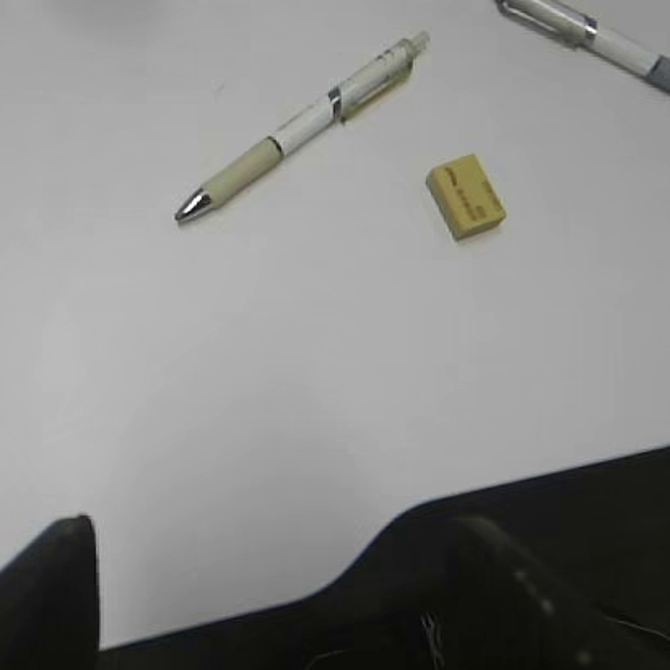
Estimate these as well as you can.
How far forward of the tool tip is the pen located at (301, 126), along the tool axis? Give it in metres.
approximately 0.262 metres
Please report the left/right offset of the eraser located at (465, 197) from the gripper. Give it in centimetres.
right 8.7 centimetres
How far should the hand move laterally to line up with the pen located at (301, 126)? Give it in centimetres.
right 1.8 centimetres
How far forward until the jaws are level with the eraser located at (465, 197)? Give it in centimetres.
approximately 24.5 centimetres
